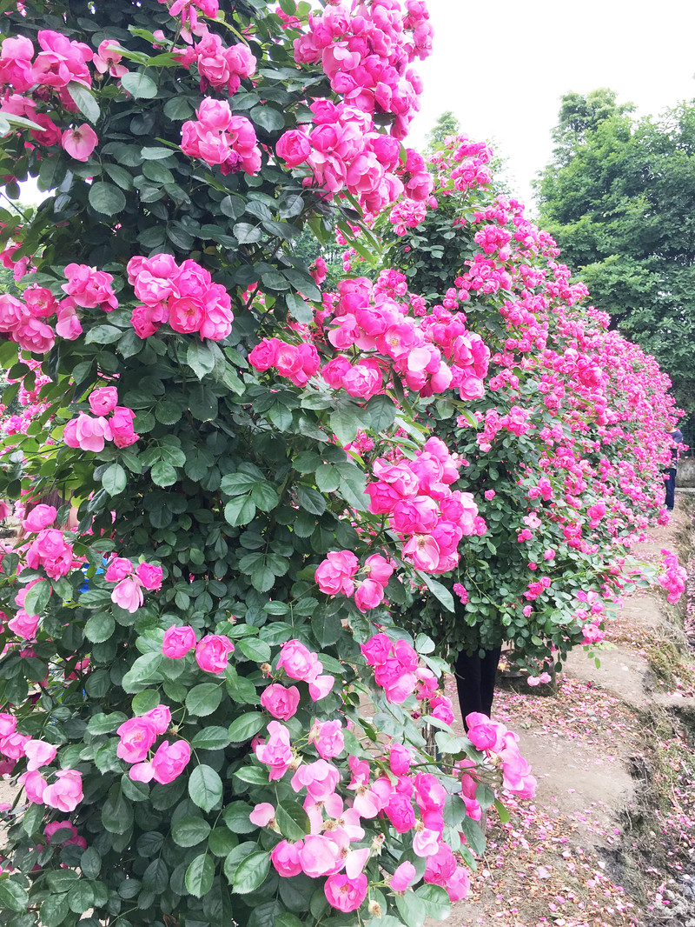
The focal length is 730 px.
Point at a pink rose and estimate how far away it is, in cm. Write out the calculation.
Position in the image: (275, 750)
Opposite edges: (274, 778), (276, 721)
Span in pixels = sqrt((276 - 274)^2 + (778 - 721)^2) = 57 px
True span ≈ 7.1 cm
Distance = focal length * true span / span in pixels = 730 * 7.1 / 57 = 90.9 cm
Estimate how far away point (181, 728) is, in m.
0.989
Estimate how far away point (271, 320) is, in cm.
122.4
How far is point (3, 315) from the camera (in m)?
1.035
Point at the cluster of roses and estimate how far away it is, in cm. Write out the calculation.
Position in the image: (347, 822)
Opposite edges: (255, 753), (467, 870)
Span in pixels = sqrt((467 - 255)^2 + (870 - 753)^2) = 242 px
True span ≈ 30.4 cm
Distance = focal length * true span / span in pixels = 730 * 30.4 / 242 = 91.7 cm
